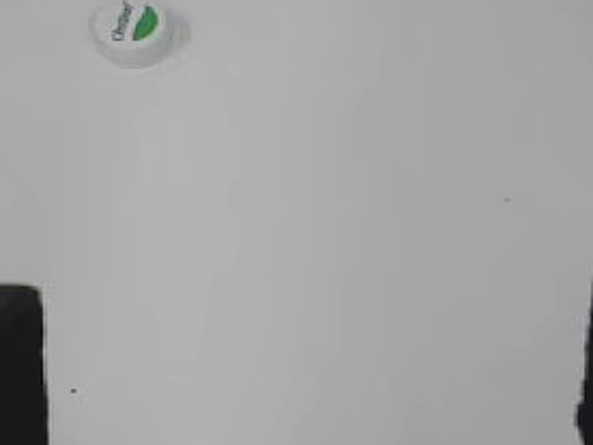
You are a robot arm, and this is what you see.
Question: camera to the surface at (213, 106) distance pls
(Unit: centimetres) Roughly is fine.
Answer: ~43 centimetres.

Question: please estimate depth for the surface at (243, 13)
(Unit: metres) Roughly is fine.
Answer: ~0.46 metres.

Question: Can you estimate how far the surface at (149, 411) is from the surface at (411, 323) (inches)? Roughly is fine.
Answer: ~4 inches.

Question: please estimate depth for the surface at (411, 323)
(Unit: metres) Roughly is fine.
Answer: ~0.38 metres.

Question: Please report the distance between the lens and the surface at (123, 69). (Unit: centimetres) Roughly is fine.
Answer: ~44 centimetres.

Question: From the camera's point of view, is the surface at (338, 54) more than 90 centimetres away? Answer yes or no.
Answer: No.

